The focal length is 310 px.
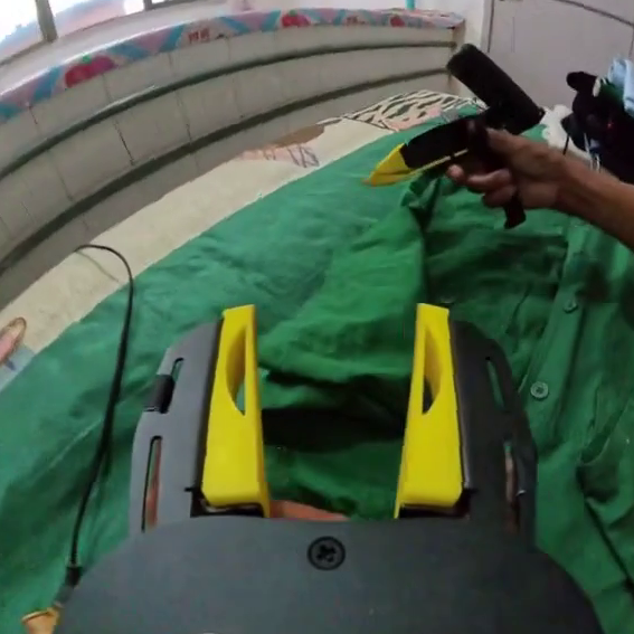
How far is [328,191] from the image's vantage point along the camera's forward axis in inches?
18.64

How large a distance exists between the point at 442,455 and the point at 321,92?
5.188 feet

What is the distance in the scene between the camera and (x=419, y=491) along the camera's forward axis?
6.2 centimetres

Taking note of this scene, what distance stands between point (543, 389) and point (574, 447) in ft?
0.199

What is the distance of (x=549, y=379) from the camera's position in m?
0.241

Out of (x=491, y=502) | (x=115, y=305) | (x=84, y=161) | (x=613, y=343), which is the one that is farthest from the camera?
(x=84, y=161)

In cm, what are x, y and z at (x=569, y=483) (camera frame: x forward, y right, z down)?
(17.9, 20.0, 13.5)

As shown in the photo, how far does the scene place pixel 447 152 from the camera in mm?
256

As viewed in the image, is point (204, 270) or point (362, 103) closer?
point (204, 270)

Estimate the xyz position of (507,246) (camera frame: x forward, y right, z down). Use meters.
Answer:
(0.372, 0.257, -0.096)

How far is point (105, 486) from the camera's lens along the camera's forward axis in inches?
9.28

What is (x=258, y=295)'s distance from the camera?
0.354 meters

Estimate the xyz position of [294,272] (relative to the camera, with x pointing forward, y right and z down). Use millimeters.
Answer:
(374, -27, -53)

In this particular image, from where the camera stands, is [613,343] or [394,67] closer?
[613,343]

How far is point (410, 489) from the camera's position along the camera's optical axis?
63mm

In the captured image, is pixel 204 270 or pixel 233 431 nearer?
pixel 233 431

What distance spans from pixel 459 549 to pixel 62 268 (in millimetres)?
642

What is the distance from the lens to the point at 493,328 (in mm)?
299

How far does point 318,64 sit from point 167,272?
4.274 ft

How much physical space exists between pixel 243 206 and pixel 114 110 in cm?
68.3

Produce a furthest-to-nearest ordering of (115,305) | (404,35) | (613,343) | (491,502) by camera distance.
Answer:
(404,35) → (115,305) → (613,343) → (491,502)

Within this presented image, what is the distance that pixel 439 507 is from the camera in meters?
0.060

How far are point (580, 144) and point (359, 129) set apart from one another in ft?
1.918
